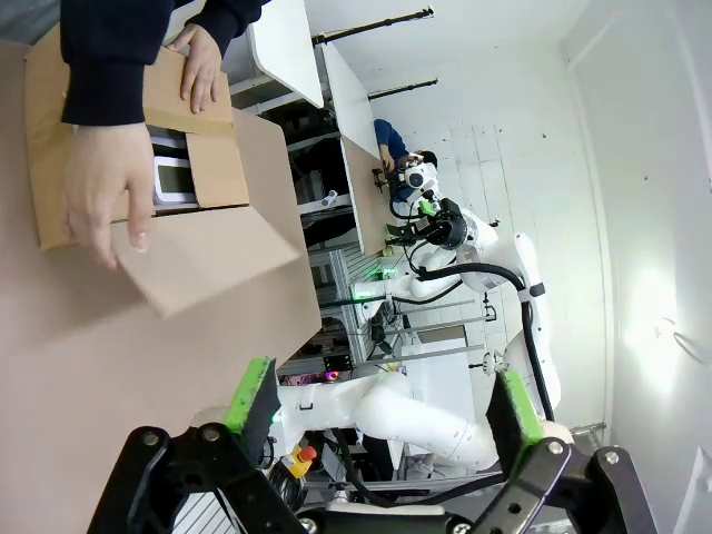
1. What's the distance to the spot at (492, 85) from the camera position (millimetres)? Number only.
3081
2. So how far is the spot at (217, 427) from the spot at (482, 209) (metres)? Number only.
3.457
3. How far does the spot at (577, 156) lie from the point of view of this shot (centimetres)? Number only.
300.5
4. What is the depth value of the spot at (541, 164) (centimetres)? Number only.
310.8
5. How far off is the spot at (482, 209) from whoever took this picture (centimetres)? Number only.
331.9
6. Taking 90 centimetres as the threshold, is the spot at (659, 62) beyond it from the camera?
Yes.
